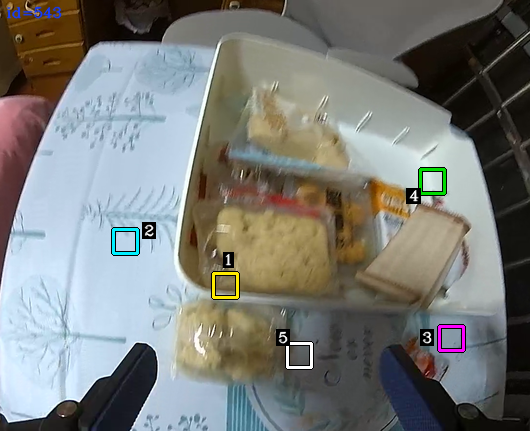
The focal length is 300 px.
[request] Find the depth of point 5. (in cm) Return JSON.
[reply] {"value_cm": 25}
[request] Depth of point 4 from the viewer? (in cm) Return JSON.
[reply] {"value_cm": 38}
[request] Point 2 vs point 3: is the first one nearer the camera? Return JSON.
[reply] {"value": true}
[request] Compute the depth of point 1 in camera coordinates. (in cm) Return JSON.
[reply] {"value_cm": 19}
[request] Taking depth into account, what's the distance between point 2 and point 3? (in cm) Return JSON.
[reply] {"value_cm": 39}
